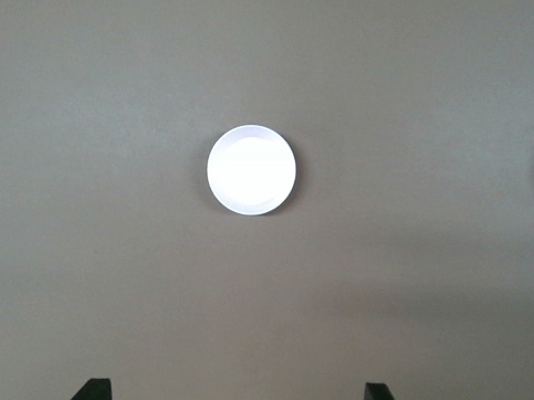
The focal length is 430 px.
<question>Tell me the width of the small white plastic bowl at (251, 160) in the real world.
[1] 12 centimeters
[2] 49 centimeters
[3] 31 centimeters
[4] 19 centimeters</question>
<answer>[1] 12 centimeters</answer>
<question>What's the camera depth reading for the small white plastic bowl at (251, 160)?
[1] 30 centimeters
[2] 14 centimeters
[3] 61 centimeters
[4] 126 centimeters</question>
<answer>[3] 61 centimeters</answer>
